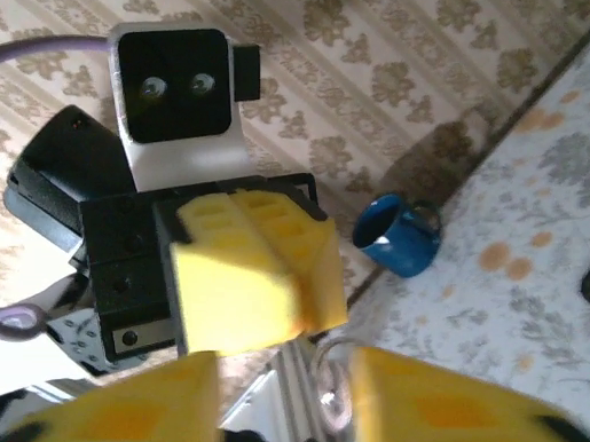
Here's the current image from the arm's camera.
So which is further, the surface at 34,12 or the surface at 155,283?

surface at 34,12

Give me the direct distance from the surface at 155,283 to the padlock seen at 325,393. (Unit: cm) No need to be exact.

49

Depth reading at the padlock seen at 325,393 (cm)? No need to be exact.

61

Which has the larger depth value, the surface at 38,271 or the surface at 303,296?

surface at 38,271

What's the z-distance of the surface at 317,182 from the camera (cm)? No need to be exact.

70

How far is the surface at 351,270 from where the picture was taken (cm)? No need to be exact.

75

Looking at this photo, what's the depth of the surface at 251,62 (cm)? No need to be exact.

18

